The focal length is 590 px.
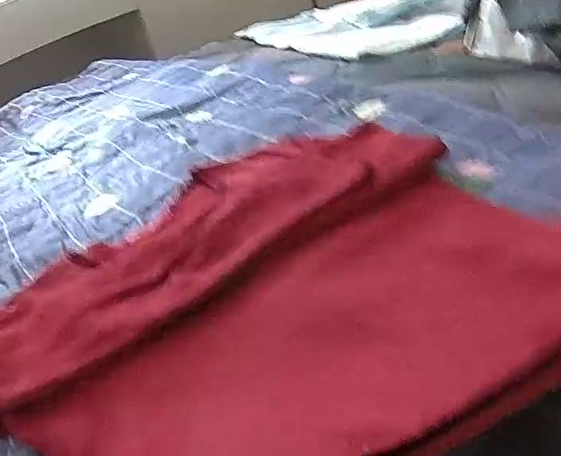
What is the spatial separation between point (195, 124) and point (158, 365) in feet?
1.812

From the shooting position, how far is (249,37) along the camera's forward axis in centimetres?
153.0

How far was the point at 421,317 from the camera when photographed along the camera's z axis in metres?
0.324

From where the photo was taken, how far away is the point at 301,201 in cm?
49.6

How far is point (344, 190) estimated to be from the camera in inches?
19.00

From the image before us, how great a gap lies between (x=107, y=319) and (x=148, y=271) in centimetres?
5.8

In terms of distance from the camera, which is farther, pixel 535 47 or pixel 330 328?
pixel 535 47

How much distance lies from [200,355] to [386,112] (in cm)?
47.9

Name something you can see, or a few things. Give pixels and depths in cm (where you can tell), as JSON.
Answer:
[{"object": "pale garment", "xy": [362, 28]}, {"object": "dark red garment", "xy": [307, 318], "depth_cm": 36.4}, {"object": "grey jacket", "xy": [559, 0], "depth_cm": 83.4}]

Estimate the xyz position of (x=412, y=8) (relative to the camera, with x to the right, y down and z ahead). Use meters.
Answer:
(0.329, -0.569, 1.392)

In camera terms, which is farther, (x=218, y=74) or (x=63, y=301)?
(x=218, y=74)

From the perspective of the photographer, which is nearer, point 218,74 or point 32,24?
point 218,74

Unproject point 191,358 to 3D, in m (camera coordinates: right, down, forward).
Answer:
(-0.056, 0.082, 0.362)

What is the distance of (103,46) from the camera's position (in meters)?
2.020

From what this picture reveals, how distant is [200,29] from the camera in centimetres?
211.4

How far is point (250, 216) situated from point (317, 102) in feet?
1.213

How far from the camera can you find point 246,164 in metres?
0.600

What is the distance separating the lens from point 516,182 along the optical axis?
51.2 centimetres
